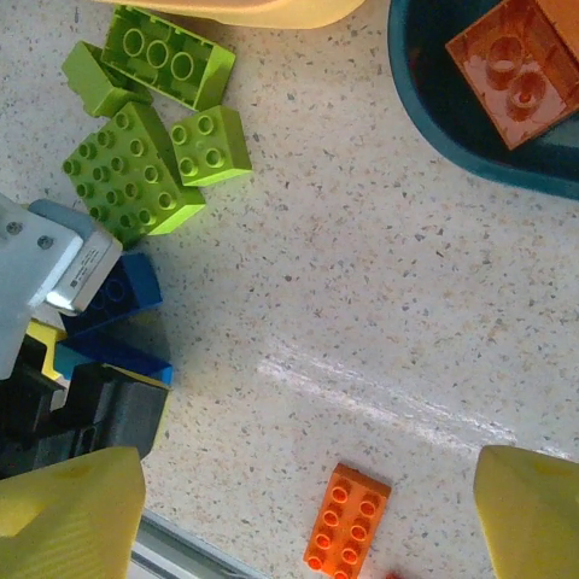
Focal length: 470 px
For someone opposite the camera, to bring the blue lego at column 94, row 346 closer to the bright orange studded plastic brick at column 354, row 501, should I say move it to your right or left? Left
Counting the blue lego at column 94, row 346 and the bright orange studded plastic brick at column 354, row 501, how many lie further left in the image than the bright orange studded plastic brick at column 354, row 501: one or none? One
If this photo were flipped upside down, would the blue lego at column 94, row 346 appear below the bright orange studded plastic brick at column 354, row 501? Yes
